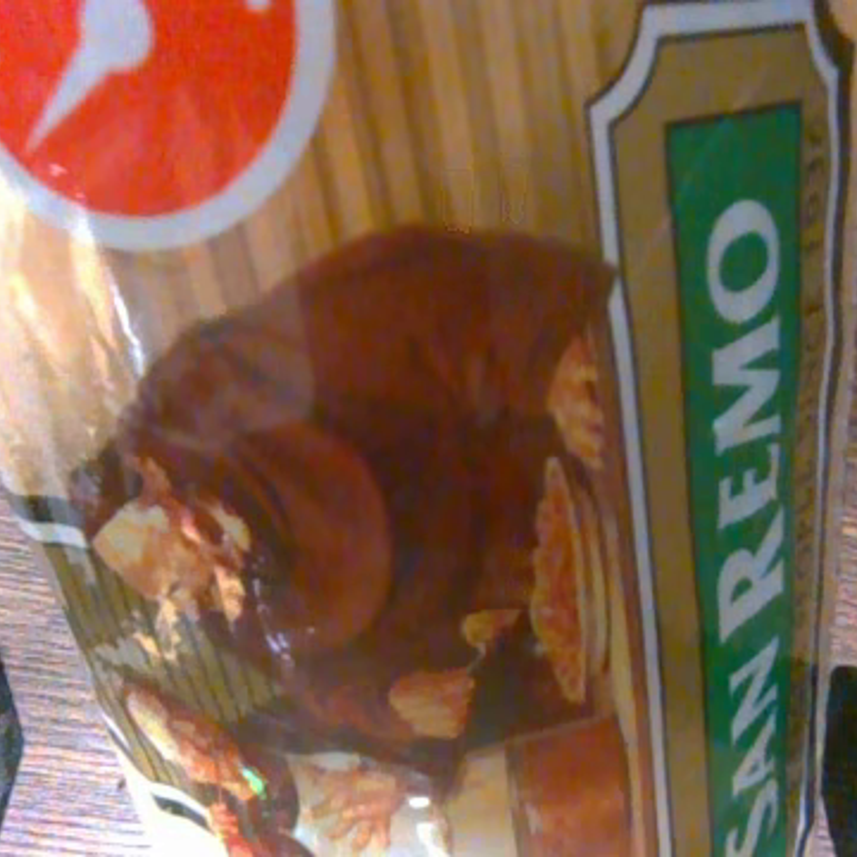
Query: alignment move for the pasta packet located at 384,429 in mm? A rough figure will do.
Result: left 2; up 52
Query: Please report the distance between the lens and the pasta packet located at 384,429. Give it in mm. A rough figure will do. Leave out the unit.
Result: 44
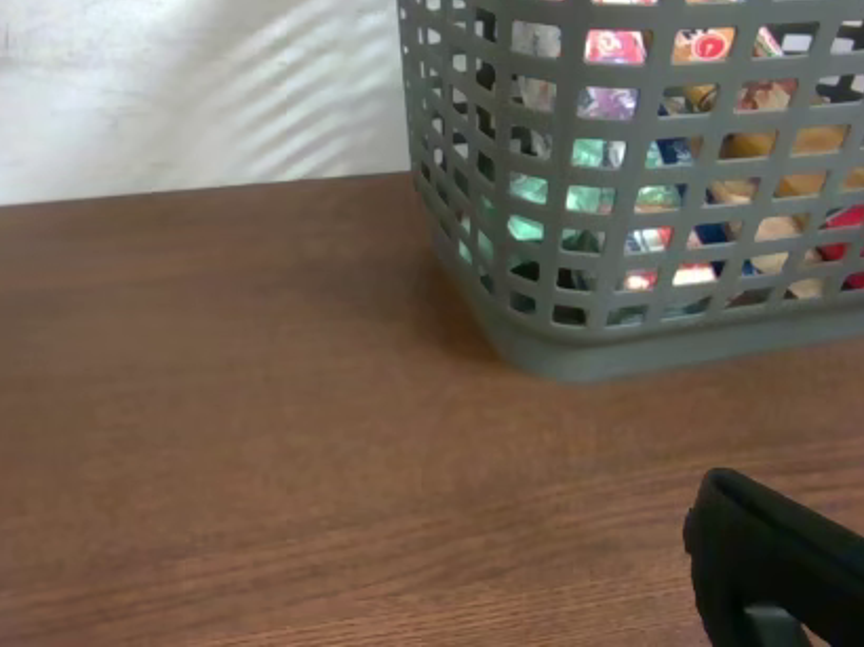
Query: Please report the distance between the lens and the container located at 692,321. Give it in mm. A rough figure will do. Leave out the unit.
Result: 365
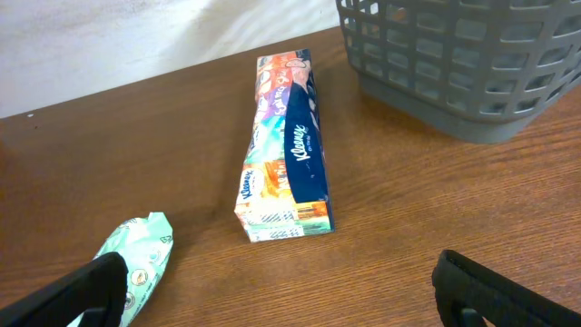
Query: Please report the distance between the lens and the small green packet. Give it in mm. A rough figure will do. Leave out the unit.
Result: 87
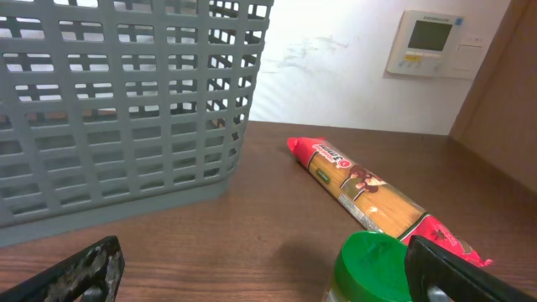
Query: Please report the distance between the lens and the green-lidded jar. Give it in mm. A rough figure will do. Leave out the unit.
Result: 201
